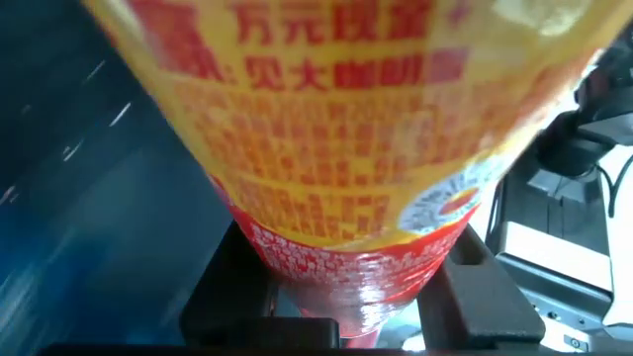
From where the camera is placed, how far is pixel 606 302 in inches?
12.98

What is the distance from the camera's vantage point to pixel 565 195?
1.321ft

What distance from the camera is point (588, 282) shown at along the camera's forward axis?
33.8 centimetres

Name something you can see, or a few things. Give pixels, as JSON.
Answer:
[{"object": "chip can", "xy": [347, 148]}]

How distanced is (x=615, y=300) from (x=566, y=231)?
7.9cm

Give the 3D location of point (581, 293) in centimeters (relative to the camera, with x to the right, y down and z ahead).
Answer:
(27.6, 11.7, 33.6)

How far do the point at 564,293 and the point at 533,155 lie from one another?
0.543ft

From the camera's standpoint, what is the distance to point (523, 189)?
40.8cm

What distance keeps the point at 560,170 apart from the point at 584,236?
80mm

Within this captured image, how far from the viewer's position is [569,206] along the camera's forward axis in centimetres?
39.6

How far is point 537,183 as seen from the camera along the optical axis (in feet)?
1.338

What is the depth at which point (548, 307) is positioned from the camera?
13.55 inches

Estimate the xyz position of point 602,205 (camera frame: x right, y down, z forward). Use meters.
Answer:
(0.352, 0.029, 0.397)

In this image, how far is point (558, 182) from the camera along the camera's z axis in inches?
15.69

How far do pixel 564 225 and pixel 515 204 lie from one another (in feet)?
0.184
